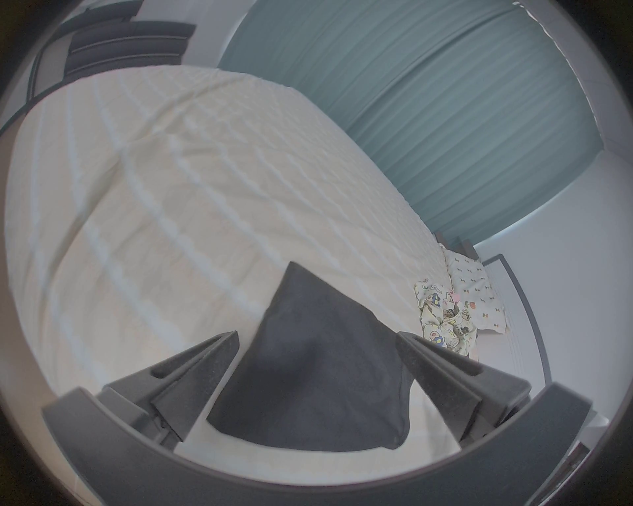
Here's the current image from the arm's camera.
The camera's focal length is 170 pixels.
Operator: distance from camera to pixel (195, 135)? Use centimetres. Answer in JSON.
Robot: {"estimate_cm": 22.6}
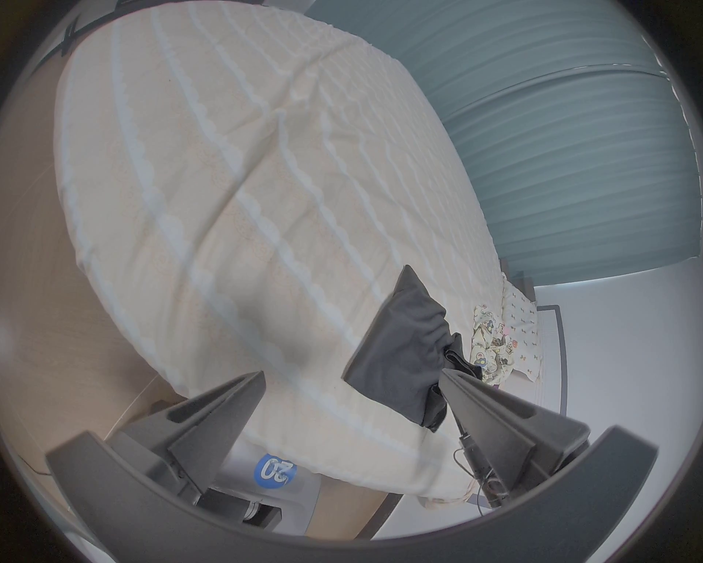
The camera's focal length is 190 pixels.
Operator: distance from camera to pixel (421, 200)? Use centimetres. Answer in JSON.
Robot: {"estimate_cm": 39.8}
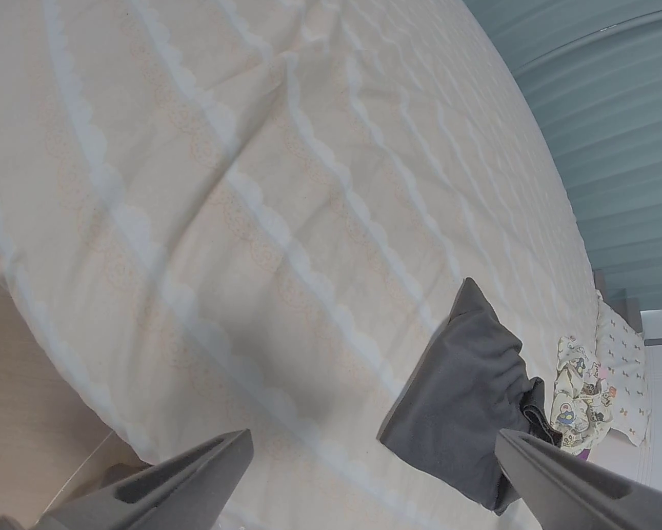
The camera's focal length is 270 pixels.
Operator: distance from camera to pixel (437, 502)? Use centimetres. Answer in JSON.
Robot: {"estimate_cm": 19.0}
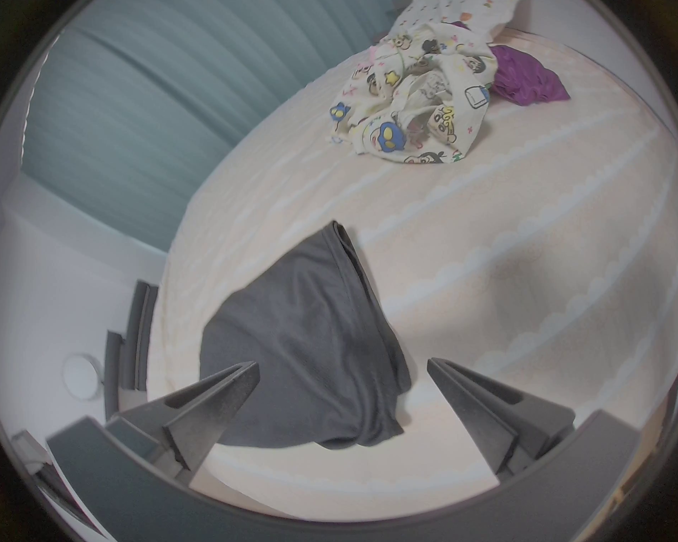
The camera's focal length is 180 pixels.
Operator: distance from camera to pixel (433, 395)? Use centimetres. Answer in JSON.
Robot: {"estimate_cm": 11.4}
